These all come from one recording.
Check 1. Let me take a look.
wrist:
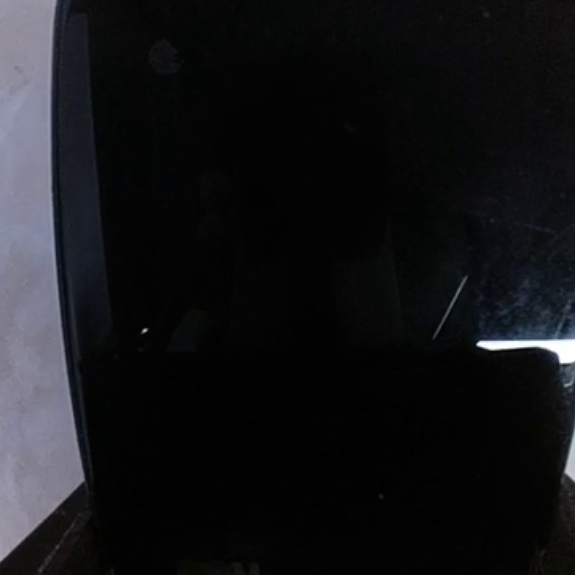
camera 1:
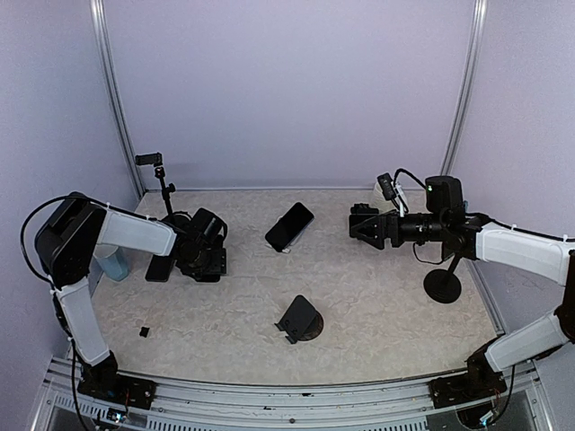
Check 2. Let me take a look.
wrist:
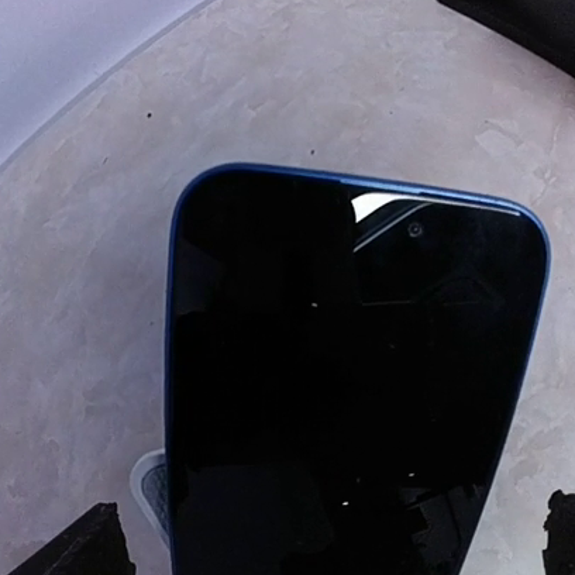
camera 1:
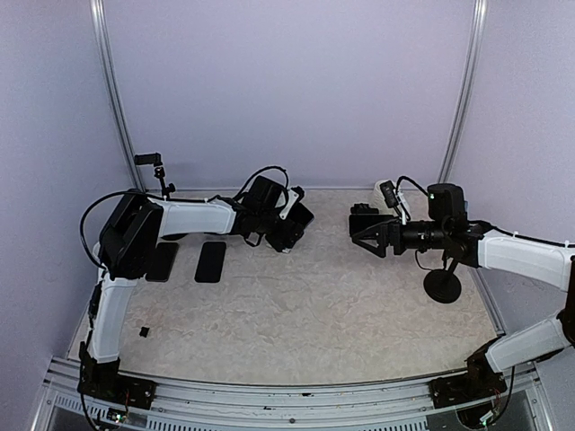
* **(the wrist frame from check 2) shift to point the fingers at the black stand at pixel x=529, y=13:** 104mm to the right / 119mm up
